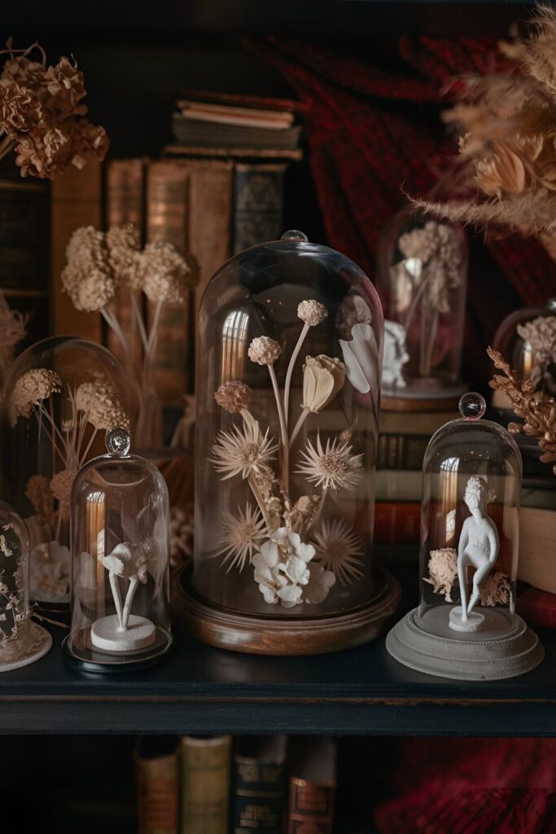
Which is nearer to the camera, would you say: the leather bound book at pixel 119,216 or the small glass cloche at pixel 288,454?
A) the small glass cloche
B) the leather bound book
A)
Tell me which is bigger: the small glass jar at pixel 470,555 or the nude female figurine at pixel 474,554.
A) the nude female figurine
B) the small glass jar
B)
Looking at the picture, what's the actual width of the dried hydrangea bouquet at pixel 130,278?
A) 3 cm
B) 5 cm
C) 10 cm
C)
